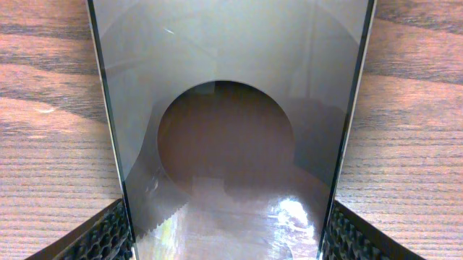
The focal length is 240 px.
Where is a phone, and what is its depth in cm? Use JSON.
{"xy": [230, 73], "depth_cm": 7.0}
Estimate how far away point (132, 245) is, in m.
0.090
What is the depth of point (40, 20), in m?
0.073
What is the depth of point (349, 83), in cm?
7.1
